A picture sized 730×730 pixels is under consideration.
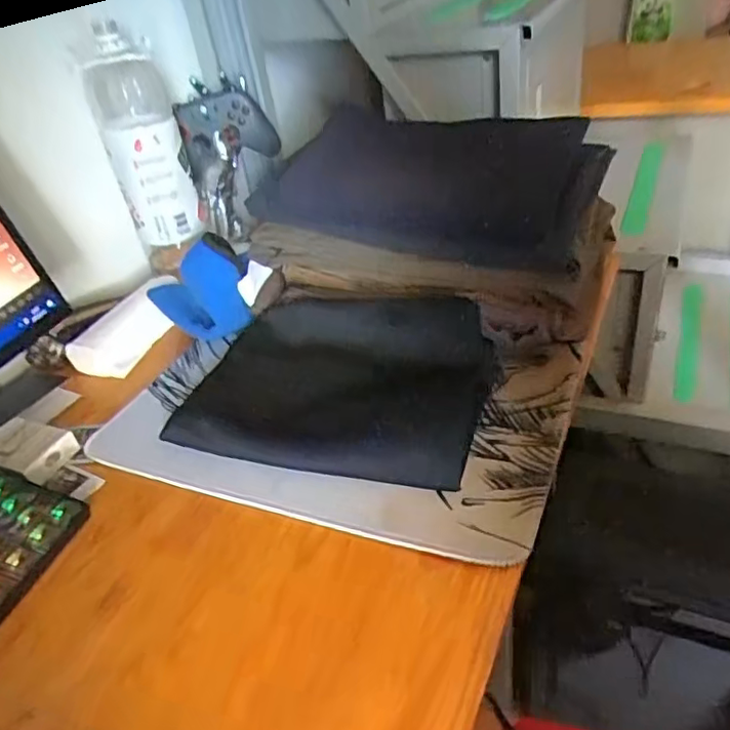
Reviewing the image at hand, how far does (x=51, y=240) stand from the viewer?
72.2cm

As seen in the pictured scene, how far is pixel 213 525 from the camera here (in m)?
0.501

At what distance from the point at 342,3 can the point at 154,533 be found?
0.649m

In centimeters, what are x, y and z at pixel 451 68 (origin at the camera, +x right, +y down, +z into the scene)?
(10.7, -36.8, 76.9)

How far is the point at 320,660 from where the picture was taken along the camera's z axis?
395 mm

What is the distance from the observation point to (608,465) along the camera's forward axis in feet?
3.279

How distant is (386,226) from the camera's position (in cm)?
95.8

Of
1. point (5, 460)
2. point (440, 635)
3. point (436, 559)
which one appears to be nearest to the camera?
point (440, 635)

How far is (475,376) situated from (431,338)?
61 millimetres

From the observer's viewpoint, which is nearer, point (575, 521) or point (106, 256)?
point (106, 256)

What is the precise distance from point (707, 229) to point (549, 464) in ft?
3.421

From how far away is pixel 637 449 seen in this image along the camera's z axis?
997mm

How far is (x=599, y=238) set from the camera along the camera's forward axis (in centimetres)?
70.0

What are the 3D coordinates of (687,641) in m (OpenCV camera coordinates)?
(0.536, 0.460, 1.032)

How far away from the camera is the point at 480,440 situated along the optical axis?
0.529 m

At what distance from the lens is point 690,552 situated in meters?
1.010

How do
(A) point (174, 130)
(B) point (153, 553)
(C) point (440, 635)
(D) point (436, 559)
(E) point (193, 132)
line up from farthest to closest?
(E) point (193, 132)
(A) point (174, 130)
(B) point (153, 553)
(D) point (436, 559)
(C) point (440, 635)

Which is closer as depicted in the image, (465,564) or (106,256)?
(465,564)

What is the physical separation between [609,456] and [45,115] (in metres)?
0.914

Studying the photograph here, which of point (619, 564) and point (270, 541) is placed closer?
point (270, 541)

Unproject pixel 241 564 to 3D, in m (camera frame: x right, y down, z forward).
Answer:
(-0.093, 0.150, 0.468)

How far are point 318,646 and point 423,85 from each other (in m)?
0.663

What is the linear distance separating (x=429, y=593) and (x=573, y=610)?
2.527 ft
